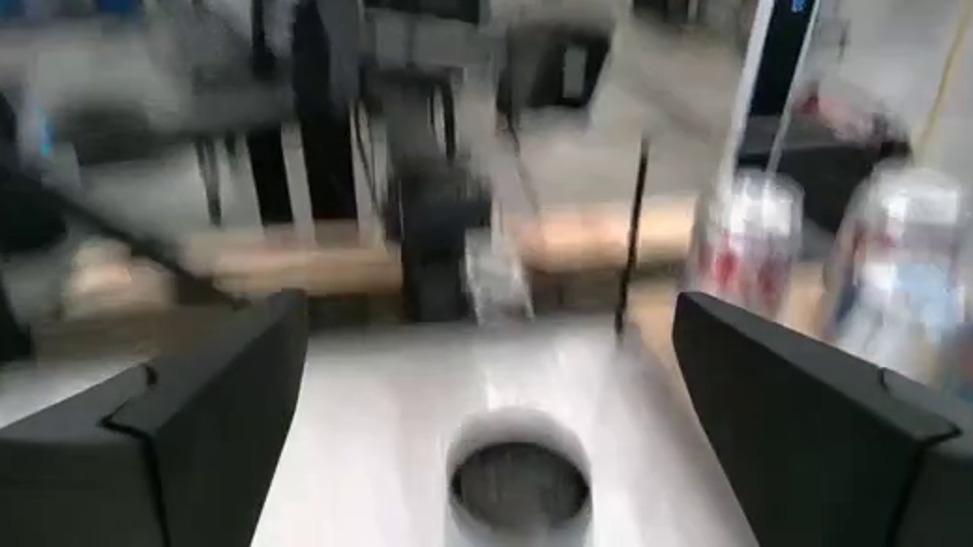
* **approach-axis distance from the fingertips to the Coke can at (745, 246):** 24.4 cm
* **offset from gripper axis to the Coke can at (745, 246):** right 17.4 cm, down 9.4 cm
